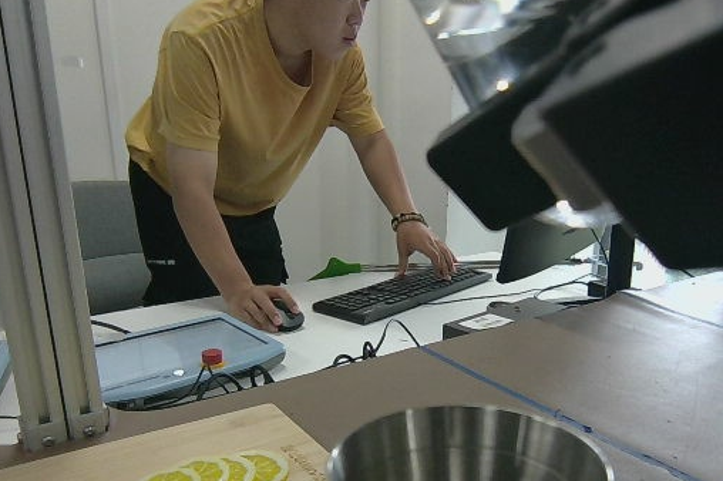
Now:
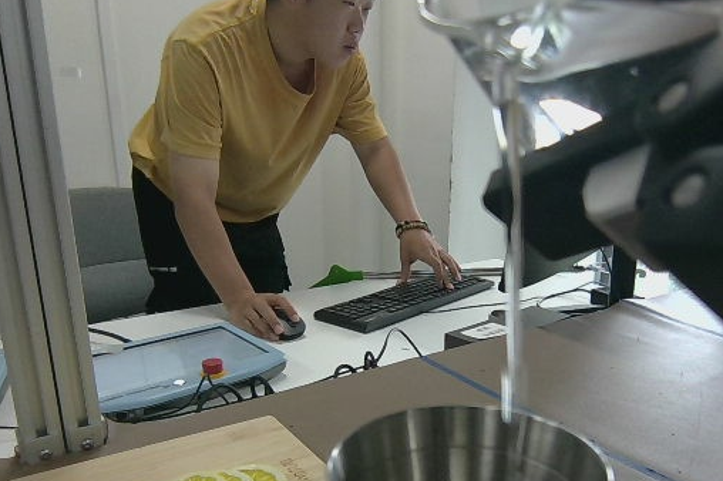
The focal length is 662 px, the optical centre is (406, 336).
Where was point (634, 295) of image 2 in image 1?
[630, 286]
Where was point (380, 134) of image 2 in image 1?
[377, 127]
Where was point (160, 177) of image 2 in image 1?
[157, 170]
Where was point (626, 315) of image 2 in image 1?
[623, 305]
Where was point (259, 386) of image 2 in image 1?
[259, 376]
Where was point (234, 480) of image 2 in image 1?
[235, 465]
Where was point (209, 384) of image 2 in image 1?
[209, 374]
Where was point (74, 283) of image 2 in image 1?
[77, 273]
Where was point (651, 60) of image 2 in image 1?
moved
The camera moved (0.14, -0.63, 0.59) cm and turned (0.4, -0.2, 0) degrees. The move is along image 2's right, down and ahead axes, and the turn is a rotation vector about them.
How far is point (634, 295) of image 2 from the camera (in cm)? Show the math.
In image 1: (630, 286)
Lens distortion: small
Corrected for the turn = (630, 286) rotated by (-0.4, 0.2, 0) degrees = (632, 291)
Disparity in y = 291 − 295 = -4 px, too small to triangulate
Depth by eye ≈ 114.0 cm
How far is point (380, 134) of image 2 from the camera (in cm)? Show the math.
In image 1: (377, 127)
Lens distortion: small
Corrected for the turn = (377, 127) rotated by (-0.4, 0.2, 0) degrees = (379, 132)
Disparity in y = 132 − 134 = -2 px, too small to triangulate
Depth by eye ≈ 159.6 cm
